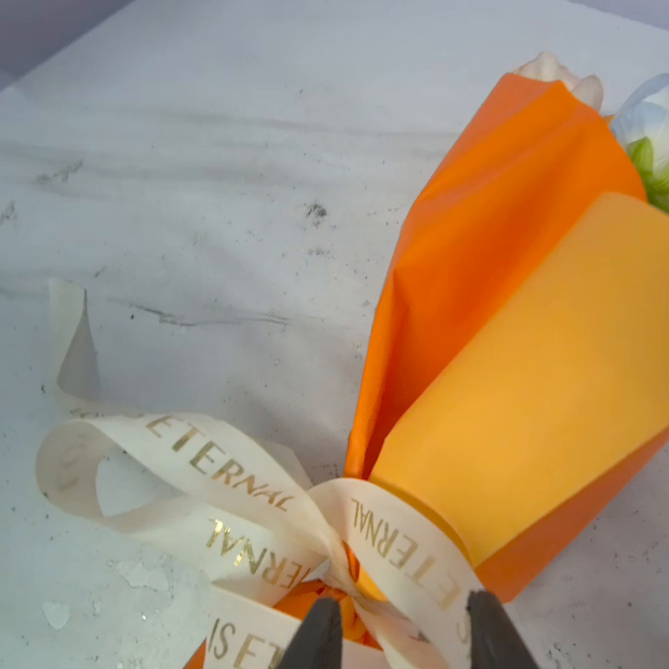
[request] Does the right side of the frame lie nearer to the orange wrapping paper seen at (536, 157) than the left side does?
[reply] Yes
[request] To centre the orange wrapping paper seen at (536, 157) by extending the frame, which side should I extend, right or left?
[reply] Right
